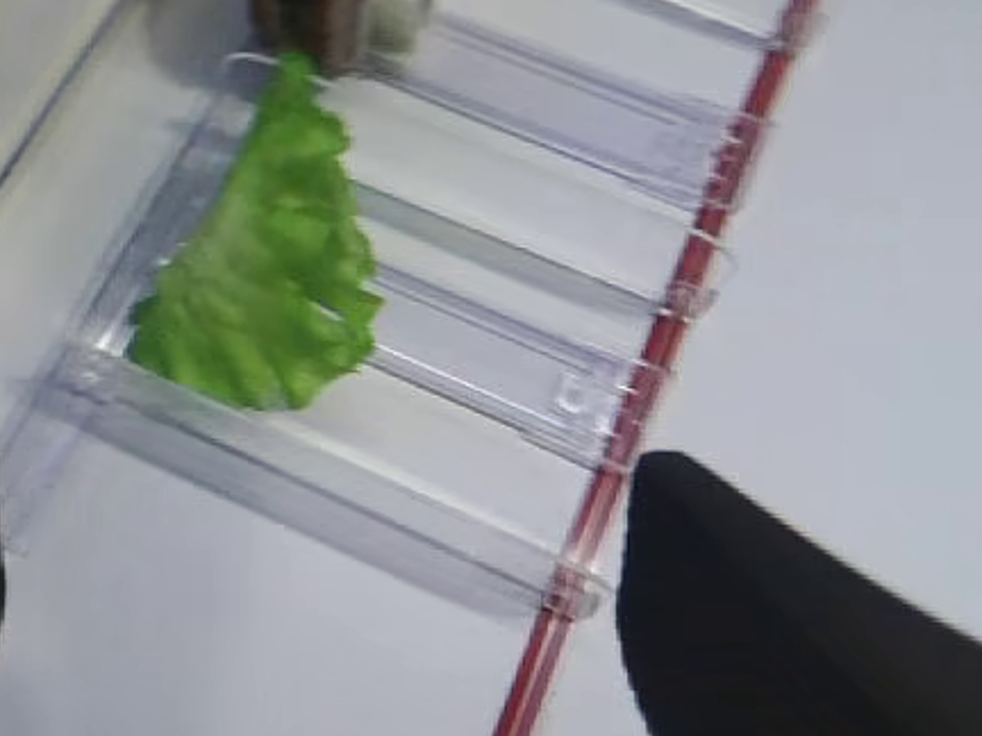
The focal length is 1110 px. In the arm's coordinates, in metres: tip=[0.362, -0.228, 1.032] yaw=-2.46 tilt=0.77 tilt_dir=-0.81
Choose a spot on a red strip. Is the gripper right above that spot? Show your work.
Red strip: pixel (526, 705)
Where the gripper would land: (377, 644)
Gap right in the image: about 0.043 m
Gap up in the image: about -0.017 m
Image right, in the arm's axes = (cos(yaw), sin(yaw)) = (cos(-2.46), sin(-2.46)) = (-0.777, -0.630)
Image up, in the arm's axes = (-sin(yaw), cos(yaw)) = (0.630, -0.777)
Move = gap right * image right + gap up * image up = 0.043 * (-0.777, -0.630) + (-0.017) * (0.630, -0.777) = (-0.044, -0.014) m
Goal = tip + move = (0.362, -0.228) + (-0.044, -0.014) = (0.318, -0.242) m
Length of the move = sqrt((-0.044)^2 + (-0.014)^2) = 0.046 m
Lined up (within 0.02 m)? 0.046 >= 0.02, so no
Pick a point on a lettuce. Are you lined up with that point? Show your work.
Lettuce: pixel (262, 312)
Where the gripper would land: (377, 644)
Gap right in the image: about -0.031 m
Gap up in the image: about 0.088 m
Image right, in the arm's axes = (cos(yaw), sin(yaw)) = (cos(-2.46), sin(-2.46)) = (-0.777, -0.630)
Image up, in the arm's axes = (-sin(yaw), cos(yaw)) = (0.630, -0.777)
Move = gap right * image right + gap up * image up = -0.031 * (-0.777, -0.630) + 0.088 * (0.630, -0.777) = (0.080, -0.049) m
Goal = tip + move = (0.362, -0.228) + (0.080, -0.049) = (0.442, -0.277) m
Length of the move = sqrt(0.080^2 + (-0.049)^2) = 0.094 m
Lined up (within 0.02 m)? 0.094 >= 0.02, so no
